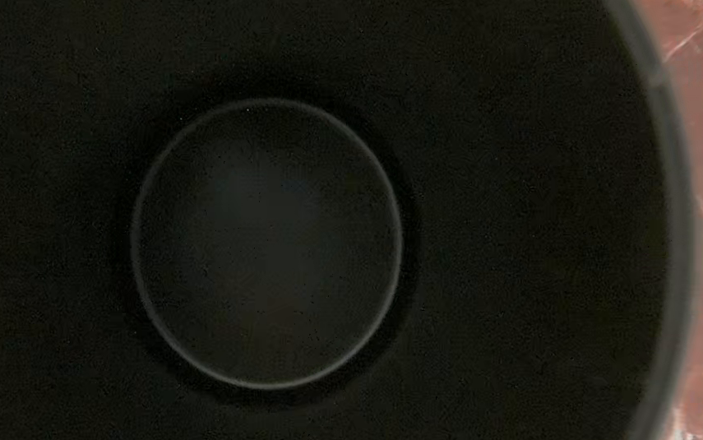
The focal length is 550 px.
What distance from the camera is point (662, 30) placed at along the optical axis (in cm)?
21.3

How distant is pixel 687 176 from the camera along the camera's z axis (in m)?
0.057

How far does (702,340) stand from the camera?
0.200 m

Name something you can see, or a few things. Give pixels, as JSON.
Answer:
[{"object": "black mug", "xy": [265, 230]}]

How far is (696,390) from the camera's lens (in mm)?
198
